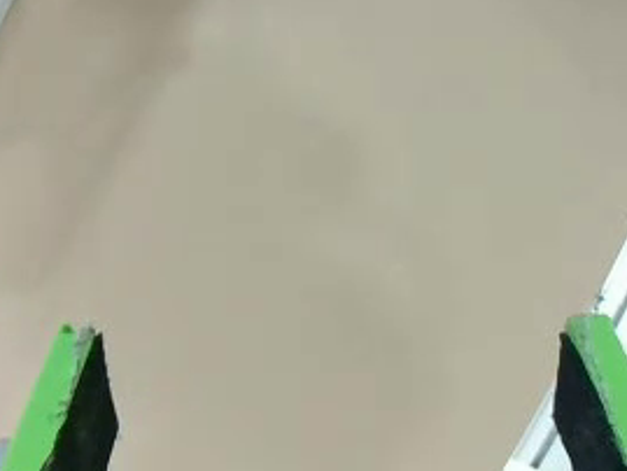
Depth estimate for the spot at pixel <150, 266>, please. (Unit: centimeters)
47.0 centimetres
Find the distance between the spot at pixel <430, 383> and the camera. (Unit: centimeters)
44.5 centimetres
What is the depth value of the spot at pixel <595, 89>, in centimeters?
41.7 centimetres
